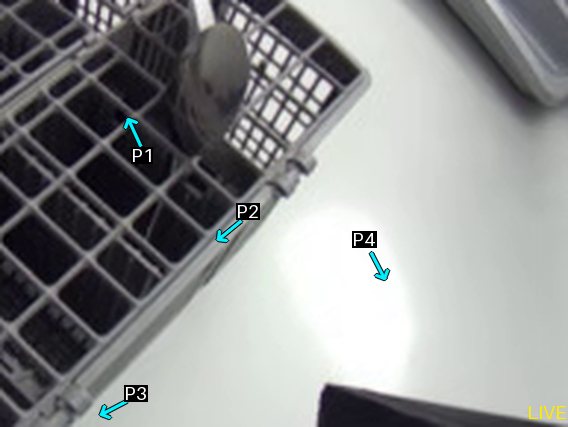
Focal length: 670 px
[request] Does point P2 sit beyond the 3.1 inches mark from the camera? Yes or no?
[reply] Yes
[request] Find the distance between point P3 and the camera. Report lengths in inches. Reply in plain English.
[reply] I'd estimate 10.5 inches.
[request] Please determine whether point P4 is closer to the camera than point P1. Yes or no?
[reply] No
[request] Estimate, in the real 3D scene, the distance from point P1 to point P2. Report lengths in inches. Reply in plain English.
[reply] 1.8 inches
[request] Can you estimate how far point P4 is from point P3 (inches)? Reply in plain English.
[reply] Around 6.3 inches, point to point.
